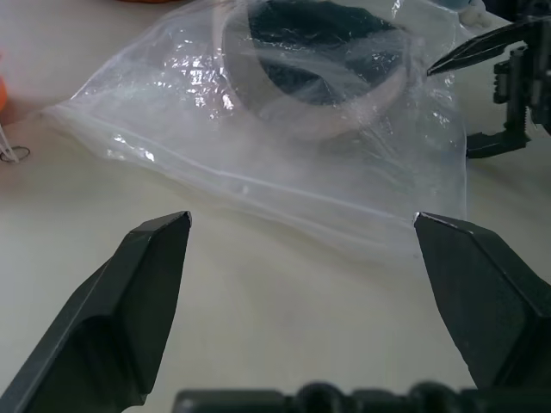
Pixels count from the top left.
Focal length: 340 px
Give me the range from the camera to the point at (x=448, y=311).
About 0.082 metres.
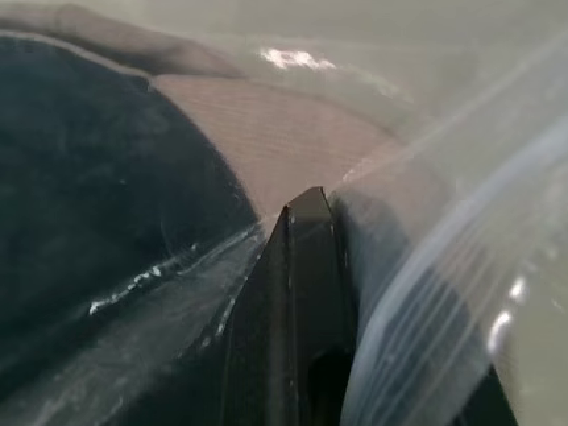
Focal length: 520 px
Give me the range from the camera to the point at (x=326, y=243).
About 0.076 metres.
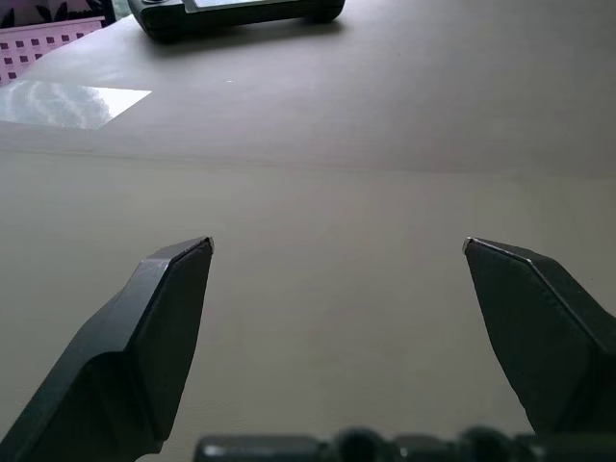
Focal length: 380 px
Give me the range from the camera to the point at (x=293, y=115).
About 0.270 metres.
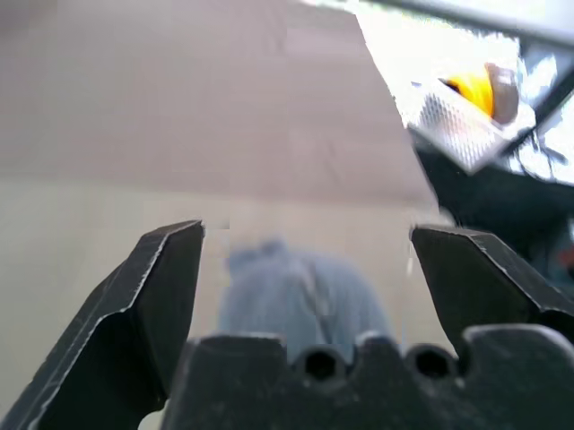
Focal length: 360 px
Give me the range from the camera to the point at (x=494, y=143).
About 0.665 metres.
